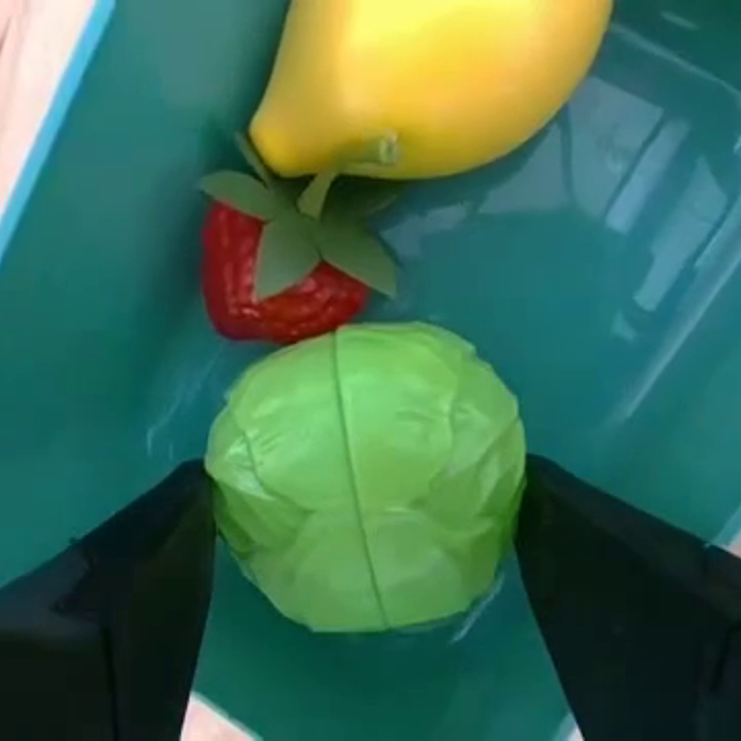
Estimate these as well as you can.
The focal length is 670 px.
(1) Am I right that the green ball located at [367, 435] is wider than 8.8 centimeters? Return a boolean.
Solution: false
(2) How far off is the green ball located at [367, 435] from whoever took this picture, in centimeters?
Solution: 8.6 centimeters
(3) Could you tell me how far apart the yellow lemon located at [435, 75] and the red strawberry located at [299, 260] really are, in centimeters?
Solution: 3.8 centimeters
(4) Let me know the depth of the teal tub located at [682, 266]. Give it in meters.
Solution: 0.120 meters
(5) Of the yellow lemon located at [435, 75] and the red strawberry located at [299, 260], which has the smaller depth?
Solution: the yellow lemon
